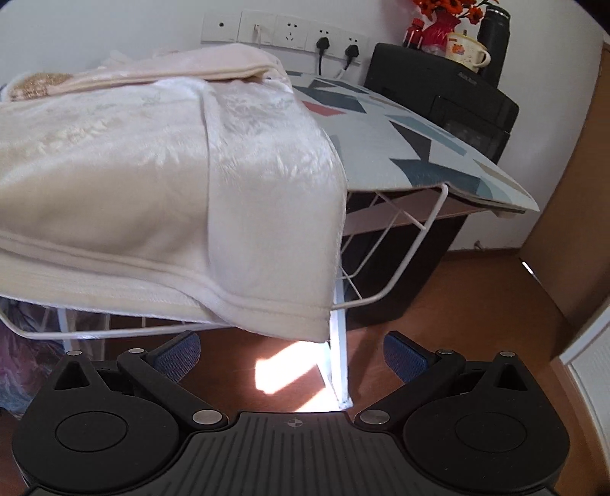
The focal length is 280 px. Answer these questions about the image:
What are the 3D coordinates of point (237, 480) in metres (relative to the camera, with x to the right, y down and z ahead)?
(-0.009, 0.037, 0.039)

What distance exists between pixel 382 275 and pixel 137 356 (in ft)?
2.627

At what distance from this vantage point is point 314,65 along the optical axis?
0.609 metres

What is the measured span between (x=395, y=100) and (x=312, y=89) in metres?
0.273

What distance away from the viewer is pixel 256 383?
76.2cm

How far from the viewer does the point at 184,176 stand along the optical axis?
0.136m

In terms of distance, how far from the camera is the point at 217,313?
14.6cm

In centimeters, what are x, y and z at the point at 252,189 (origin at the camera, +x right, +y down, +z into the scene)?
(-2.0, -4.1, 14.5)

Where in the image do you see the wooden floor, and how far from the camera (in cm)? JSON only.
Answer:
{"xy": [458, 324], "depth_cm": 110.6}

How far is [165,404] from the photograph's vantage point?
0.060 metres

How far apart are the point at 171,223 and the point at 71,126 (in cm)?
13.6

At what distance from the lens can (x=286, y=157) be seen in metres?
0.155

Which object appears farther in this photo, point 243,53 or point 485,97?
point 485,97

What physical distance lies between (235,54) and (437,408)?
17.10 inches

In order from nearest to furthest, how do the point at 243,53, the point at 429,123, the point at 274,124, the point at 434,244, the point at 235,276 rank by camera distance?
the point at 235,276
the point at 274,124
the point at 243,53
the point at 429,123
the point at 434,244

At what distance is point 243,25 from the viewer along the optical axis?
0.491m

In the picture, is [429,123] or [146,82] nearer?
[146,82]

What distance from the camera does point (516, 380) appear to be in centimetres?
6.2
